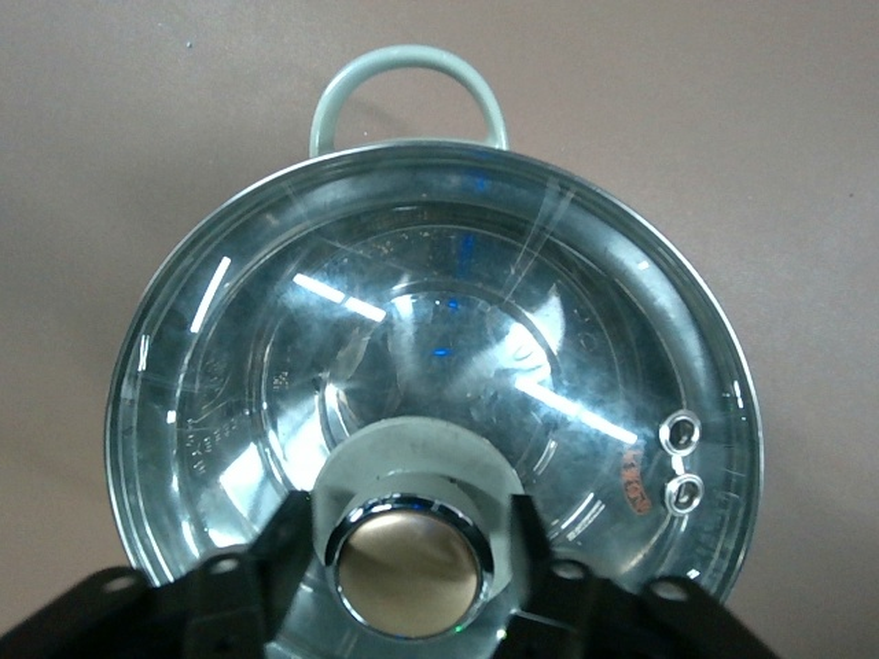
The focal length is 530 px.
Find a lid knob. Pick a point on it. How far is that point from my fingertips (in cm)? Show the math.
Where the fingertips would meet: at (410, 536), depth ~ 16.4 cm
Lid knob: at (412, 555), depth ~ 14.2 cm
Ahead = object depth - fingertip depth = 14.2 - 16.4 = -2.2 cm
Right of the fingertips ~ 0.2 cm
Down from the fingertips ~ -0.3 cm
Total distance = sqrt(ahead**2 + right**2 + down**2) = sqrt((-2.2)**2 + 0.2**2 + (-0.3)**2) = 2.2 cm
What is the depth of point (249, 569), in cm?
11.3
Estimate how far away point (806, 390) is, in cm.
31.4
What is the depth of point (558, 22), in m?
0.286
